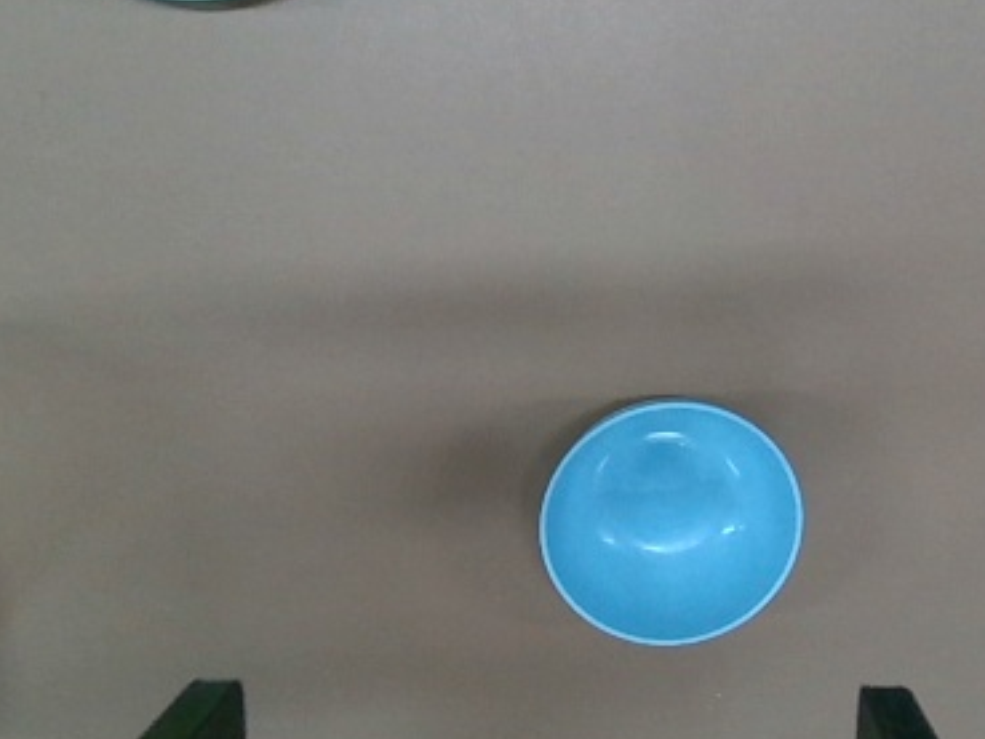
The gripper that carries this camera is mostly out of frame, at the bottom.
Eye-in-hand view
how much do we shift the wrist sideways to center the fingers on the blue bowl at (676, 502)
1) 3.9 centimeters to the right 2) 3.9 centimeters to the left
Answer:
1)
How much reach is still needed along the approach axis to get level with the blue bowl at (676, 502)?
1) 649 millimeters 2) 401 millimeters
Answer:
2)
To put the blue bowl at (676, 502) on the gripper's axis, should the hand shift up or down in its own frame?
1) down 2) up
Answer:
1)
